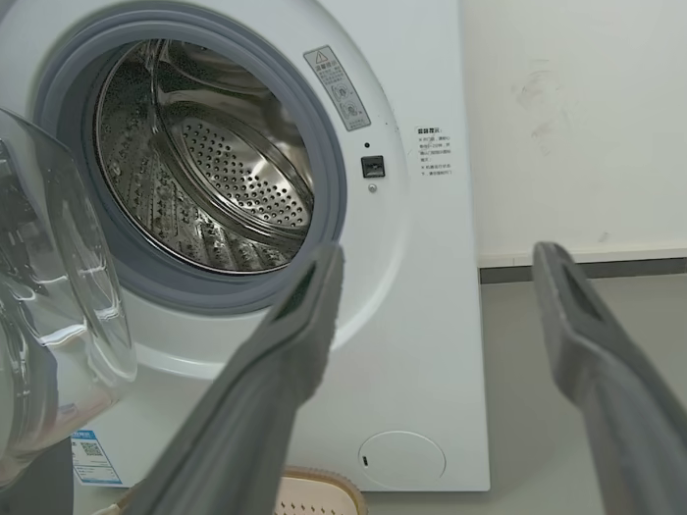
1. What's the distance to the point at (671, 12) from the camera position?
82.1 cm
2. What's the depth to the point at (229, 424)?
7.5 cm
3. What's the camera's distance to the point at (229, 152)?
94.0 cm
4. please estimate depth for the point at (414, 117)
43.8 cm
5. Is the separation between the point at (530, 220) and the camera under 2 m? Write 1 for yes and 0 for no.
1
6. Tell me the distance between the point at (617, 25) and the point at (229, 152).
79.5 cm
